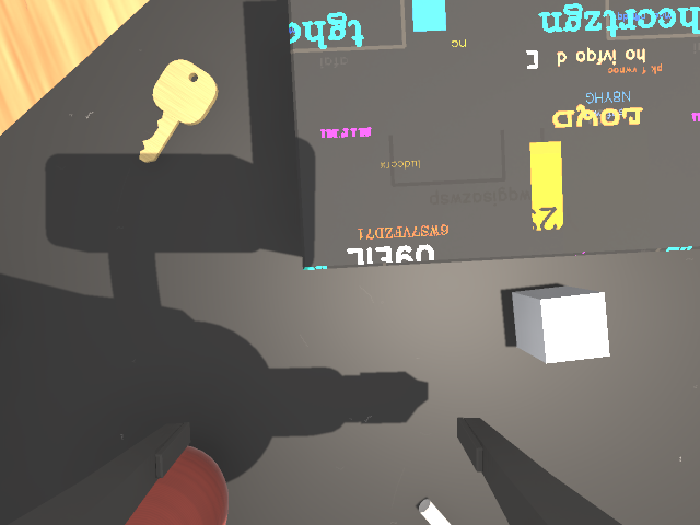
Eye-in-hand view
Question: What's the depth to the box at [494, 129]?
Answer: It's about 4.0 in away.

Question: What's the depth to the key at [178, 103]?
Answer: It's about 6.8 in away.

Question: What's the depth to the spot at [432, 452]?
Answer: It's about 7.2 in away.

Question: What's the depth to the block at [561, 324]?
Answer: It's about 6.2 in away.

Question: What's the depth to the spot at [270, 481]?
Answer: It's about 7.2 in away.

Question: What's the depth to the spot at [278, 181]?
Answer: It's about 7.0 in away.

